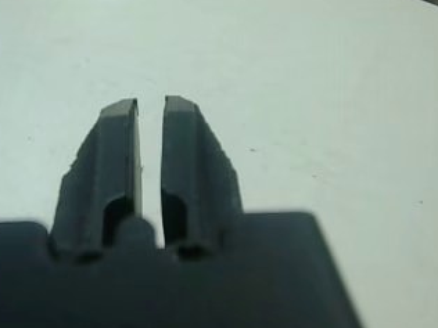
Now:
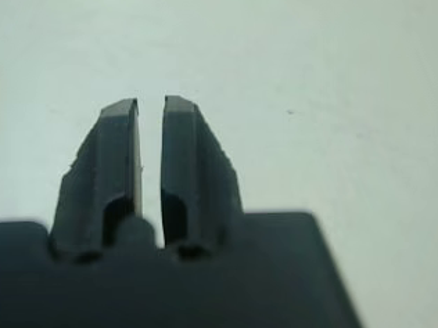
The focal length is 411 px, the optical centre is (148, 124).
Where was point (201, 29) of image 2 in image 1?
[177, 63]
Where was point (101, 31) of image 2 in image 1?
[81, 58]
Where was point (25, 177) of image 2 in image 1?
out of view
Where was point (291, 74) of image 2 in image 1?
[258, 112]
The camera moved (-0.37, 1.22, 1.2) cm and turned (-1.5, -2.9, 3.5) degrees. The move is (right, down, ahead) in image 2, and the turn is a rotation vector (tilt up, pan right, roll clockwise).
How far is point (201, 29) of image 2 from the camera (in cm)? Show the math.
In image 1: (177, 63)
Lens distortion: small
Without the rotation = (177, 63) rotated by (1.5, 2.9, -3.5) degrees = (194, 49)
Shift in y = 49 - 29 = 20 px
Pixels from centre = 49 - 124 = -75 px
Depth = (focal length × move down - pixels from centre × move ahead) / shift = (411 × 1.22 - (-75) × 1.2) / 20 = (501.42 - (-90)) / 20 = 591.42 / 20 = 29.6 cm
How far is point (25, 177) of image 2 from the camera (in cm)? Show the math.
In image 1: out of view, so can't triangulate
Depth ≈ 18.6 cm
